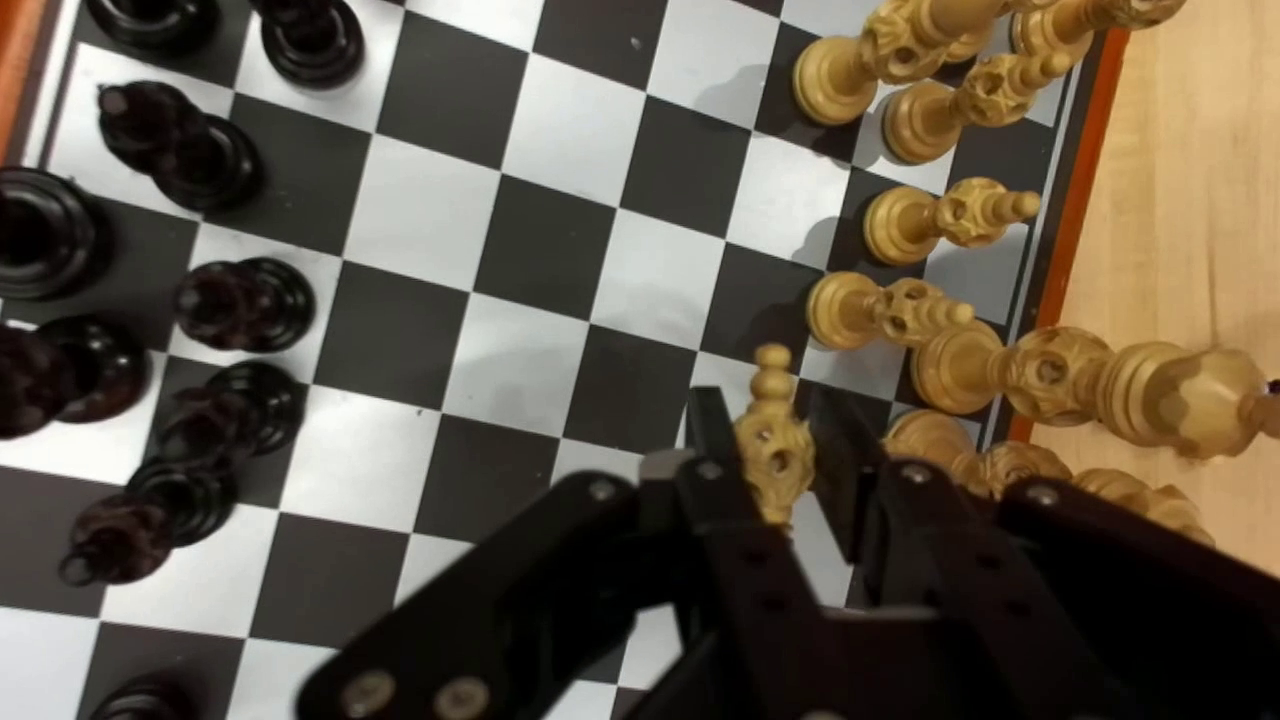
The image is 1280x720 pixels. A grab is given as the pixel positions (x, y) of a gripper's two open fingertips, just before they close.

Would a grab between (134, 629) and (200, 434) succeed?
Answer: No

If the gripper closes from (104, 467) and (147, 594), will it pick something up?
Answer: Yes

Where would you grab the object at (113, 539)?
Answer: [[79, 435], [200, 613]]

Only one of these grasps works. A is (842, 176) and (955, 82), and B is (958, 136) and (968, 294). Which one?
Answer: B

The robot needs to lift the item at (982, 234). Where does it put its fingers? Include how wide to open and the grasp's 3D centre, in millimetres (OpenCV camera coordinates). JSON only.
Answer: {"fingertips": [[900, 262], [1008, 166]], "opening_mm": 50, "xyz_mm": [100, -46, 233]}

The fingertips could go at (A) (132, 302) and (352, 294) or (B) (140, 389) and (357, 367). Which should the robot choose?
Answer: A

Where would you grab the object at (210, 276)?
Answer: [[163, 304], [327, 306]]

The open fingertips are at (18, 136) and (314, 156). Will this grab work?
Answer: Yes

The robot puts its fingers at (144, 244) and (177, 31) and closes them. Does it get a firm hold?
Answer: Yes

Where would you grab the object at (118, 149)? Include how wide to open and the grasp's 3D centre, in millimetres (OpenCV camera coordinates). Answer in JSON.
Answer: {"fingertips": [[79, 158], [257, 114]], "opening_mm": 41, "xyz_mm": [-114, -54, 178]}

